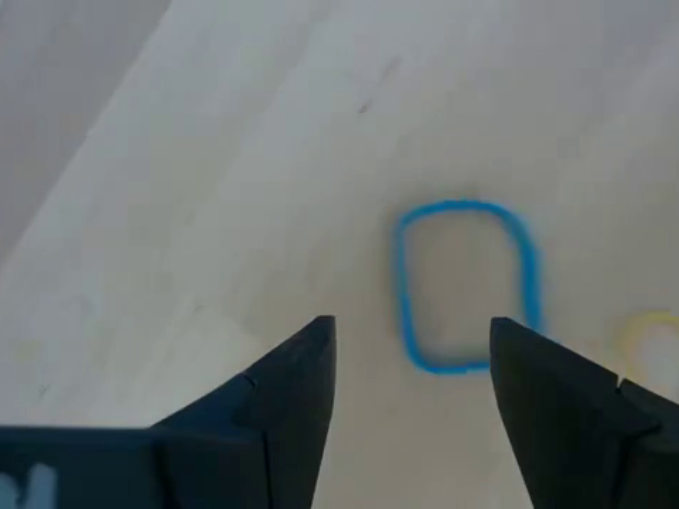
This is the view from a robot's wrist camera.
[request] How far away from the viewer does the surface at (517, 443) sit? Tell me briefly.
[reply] I'd estimate 3.5 in.
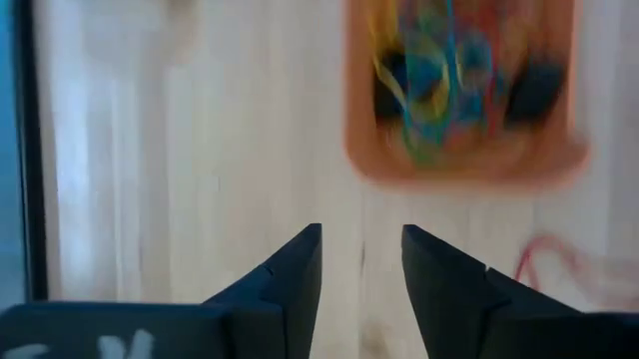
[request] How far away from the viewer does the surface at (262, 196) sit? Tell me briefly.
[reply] I'd estimate 13.4 in.
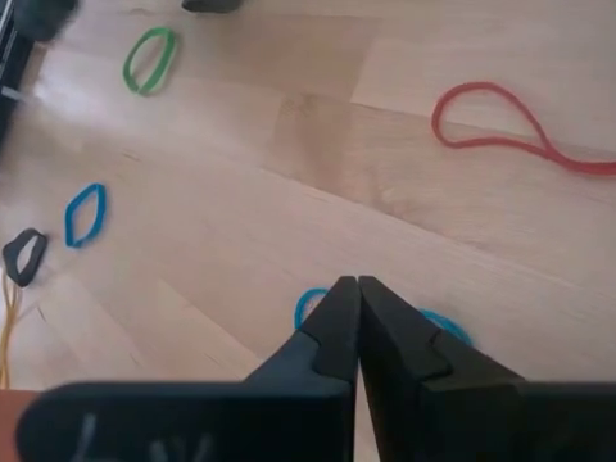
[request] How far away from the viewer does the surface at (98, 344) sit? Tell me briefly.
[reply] I'd estimate 12.5 in.
